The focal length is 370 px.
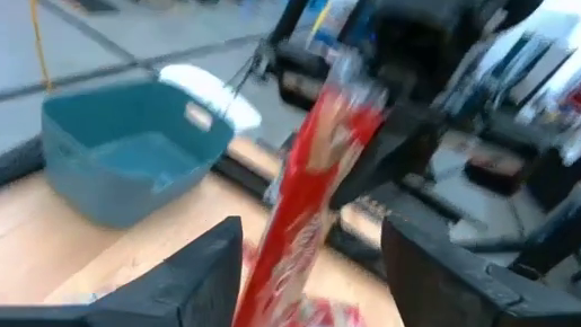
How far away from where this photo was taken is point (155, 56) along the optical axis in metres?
2.738

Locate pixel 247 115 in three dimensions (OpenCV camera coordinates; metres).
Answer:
(-0.162, -0.179, 1.374)

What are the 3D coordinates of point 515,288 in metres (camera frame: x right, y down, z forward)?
(0.040, 0.022, 0.064)

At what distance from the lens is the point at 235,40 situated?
3.882 m

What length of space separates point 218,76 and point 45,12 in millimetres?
1256

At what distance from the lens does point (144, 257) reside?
1.598ft

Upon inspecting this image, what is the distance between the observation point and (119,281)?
444mm

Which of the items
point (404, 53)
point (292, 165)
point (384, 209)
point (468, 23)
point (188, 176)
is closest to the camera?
point (292, 165)

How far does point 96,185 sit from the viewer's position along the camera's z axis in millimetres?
448

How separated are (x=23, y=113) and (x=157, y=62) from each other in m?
1.167

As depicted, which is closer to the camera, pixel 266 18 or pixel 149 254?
pixel 149 254

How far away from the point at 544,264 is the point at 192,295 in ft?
2.229

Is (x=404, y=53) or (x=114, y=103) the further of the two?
(x=114, y=103)

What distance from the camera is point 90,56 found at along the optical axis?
2327 millimetres

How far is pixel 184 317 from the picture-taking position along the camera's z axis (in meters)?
0.059

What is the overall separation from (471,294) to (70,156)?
49.1cm

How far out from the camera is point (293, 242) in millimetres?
171

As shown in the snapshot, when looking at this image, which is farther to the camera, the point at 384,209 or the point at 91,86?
the point at 91,86

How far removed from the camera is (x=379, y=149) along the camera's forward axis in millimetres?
214

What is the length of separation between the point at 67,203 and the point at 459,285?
1.791ft

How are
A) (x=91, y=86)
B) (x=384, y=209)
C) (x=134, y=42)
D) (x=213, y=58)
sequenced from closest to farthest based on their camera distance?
1. (x=384, y=209)
2. (x=91, y=86)
3. (x=134, y=42)
4. (x=213, y=58)

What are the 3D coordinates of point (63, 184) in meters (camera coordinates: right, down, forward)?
(-0.304, 0.028, 0.477)

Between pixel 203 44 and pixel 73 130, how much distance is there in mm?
3074
